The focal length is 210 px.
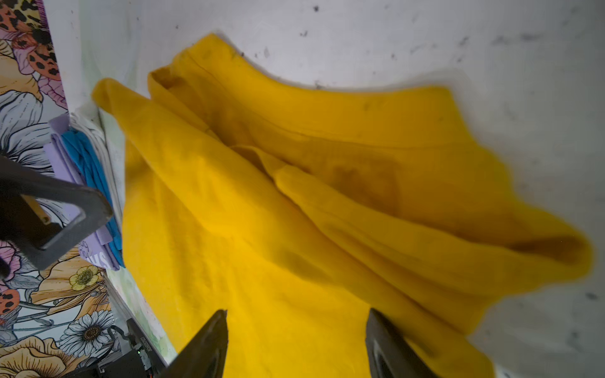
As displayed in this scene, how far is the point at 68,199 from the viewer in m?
0.108

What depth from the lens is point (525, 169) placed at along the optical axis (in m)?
0.065

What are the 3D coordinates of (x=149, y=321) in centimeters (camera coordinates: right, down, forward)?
(-26.9, 20.8, 38.6)

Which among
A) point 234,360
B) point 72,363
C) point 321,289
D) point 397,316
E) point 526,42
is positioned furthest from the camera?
point 72,363

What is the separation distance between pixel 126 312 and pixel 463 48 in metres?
0.712

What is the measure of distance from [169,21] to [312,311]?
216mm

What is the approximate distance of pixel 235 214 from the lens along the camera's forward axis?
10.6 centimetres

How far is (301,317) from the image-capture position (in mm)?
116

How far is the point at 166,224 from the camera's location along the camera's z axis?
16.1 centimetres

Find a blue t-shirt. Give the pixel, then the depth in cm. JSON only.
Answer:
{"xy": [88, 164], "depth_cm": 31.0}

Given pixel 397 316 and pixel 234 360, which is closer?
pixel 397 316

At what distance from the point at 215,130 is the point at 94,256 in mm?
406

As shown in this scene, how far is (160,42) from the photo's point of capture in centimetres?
17.5

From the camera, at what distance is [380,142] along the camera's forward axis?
0.084 metres

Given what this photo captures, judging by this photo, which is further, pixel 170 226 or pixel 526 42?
pixel 170 226

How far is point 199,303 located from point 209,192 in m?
0.100

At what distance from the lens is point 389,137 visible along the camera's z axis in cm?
8.2

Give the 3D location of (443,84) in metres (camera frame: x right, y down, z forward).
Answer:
(0.050, -0.037, 0.072)
